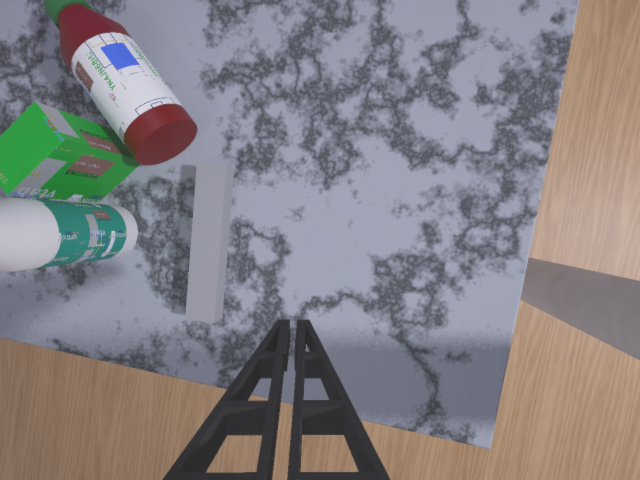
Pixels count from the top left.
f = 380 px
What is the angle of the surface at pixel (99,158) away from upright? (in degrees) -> 0
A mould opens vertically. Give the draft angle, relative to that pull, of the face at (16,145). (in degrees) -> 90
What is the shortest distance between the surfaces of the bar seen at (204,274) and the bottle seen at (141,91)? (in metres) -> 0.02
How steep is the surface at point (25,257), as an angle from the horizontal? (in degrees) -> 71
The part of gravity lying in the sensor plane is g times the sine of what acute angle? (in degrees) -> 8
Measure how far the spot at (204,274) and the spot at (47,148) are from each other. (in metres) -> 0.13
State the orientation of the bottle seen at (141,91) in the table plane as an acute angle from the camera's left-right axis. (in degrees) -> 53
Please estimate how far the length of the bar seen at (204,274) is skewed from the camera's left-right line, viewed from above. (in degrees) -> 85
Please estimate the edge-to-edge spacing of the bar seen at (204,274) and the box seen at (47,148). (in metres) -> 0.05
